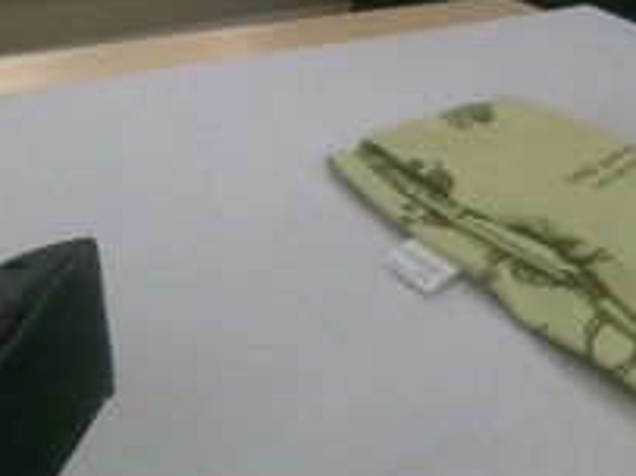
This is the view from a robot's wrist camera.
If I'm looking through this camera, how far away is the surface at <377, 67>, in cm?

44.4 cm, roughly.

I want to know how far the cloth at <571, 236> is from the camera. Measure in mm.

Somewhere near 263 mm.

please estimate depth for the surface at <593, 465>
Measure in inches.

I'd estimate 8.1 in.

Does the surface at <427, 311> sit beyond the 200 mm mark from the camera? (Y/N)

Y.

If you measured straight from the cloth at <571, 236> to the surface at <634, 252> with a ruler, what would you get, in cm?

About 2.5 cm, straight-line.

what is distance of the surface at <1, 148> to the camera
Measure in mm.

It's 320 mm away.

